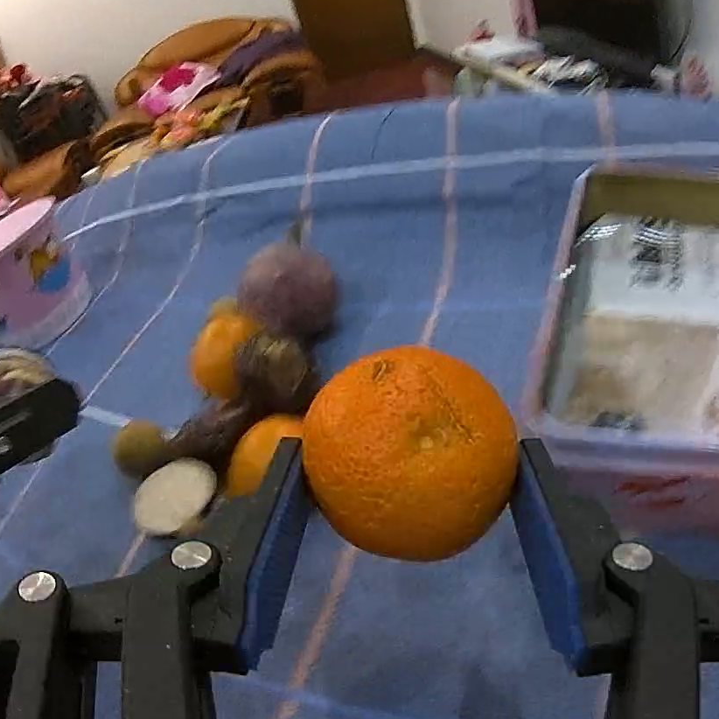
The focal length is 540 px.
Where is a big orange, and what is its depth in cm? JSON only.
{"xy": [408, 436], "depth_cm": 9.9}
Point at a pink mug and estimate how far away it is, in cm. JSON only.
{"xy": [24, 282], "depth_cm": 30.3}
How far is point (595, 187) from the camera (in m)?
0.238
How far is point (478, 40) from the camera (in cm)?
214.8
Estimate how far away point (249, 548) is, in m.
0.077
